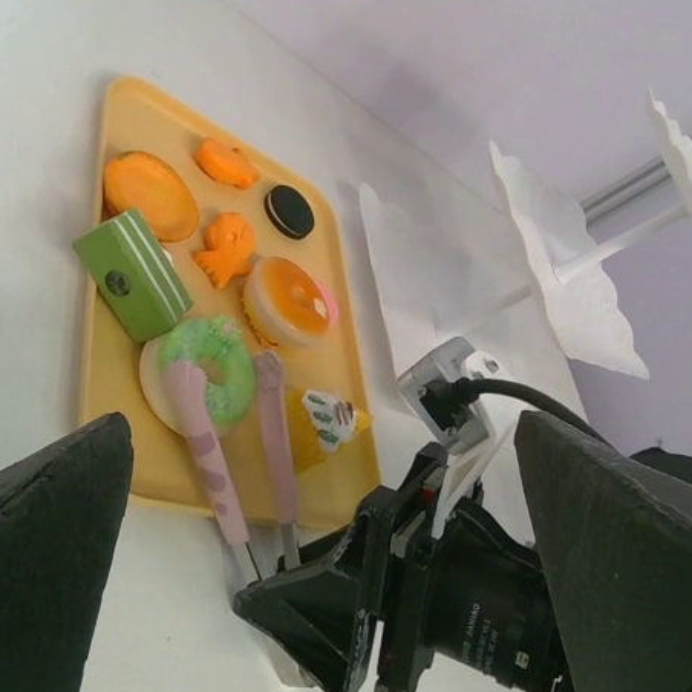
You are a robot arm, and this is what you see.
Prompt: Compared with the black round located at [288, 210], is the yellow tray located at [153, 124] further right or left in the photo?
Response: Left.

Prompt: Can you tell me which way the gripper should slide sideways to avoid the green donut?
Response: Right.

Prompt: Tell me whether the green donut needs to go down or up in the image to reach the black round.
Response: Up.

